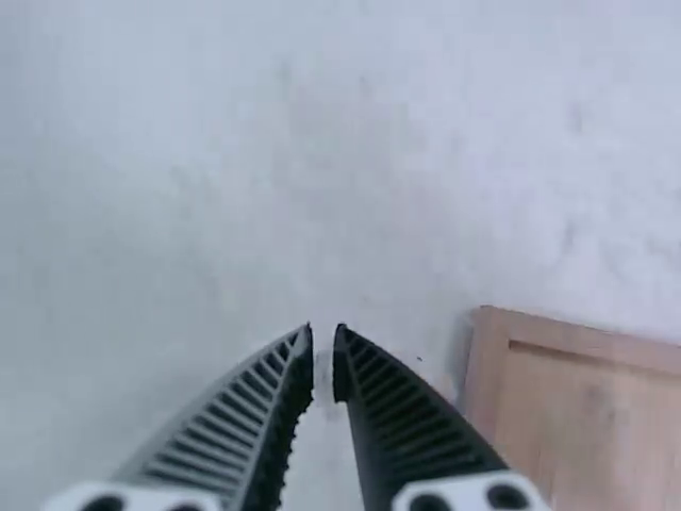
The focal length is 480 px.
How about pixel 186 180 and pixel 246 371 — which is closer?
pixel 246 371

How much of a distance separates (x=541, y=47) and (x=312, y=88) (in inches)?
3.65

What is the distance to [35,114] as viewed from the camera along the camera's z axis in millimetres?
158

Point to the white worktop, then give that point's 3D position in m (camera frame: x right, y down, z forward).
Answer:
(214, 160), at (-0.043, -0.033, 0.165)

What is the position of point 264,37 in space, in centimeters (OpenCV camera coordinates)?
(-2.7, -7.9, 17.3)

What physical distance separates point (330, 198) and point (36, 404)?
0.112m

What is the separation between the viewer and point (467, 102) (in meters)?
0.181

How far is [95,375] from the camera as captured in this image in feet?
0.492

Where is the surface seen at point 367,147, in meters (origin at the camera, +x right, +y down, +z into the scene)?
(0.010, -0.039, 0.173)

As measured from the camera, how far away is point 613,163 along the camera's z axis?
0.613 feet

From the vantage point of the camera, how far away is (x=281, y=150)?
6.63 inches

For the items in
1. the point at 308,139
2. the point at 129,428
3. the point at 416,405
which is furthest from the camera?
the point at 308,139

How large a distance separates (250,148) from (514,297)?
0.353 ft

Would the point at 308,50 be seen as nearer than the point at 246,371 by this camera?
No

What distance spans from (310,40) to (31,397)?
150 mm

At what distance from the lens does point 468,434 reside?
0.090 metres

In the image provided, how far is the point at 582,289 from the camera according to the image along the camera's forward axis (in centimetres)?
17.8

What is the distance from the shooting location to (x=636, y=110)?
0.192 metres
